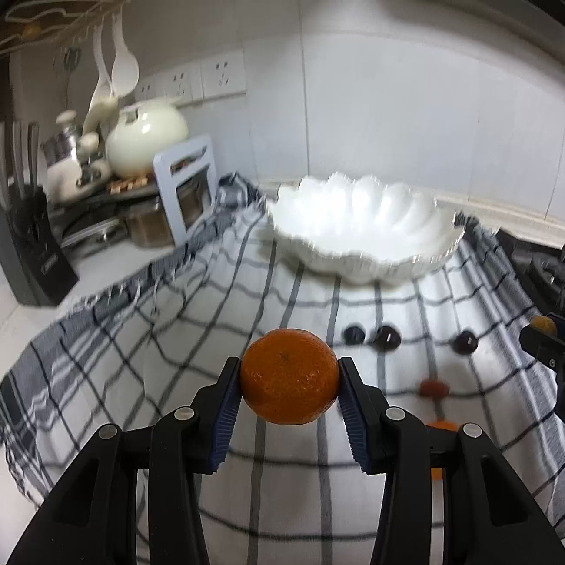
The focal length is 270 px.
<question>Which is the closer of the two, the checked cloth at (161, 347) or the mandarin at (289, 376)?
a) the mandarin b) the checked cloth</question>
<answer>a</answer>
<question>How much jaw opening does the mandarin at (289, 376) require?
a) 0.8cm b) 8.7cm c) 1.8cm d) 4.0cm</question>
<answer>d</answer>
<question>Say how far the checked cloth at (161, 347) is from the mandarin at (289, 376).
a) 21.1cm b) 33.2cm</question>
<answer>a</answer>
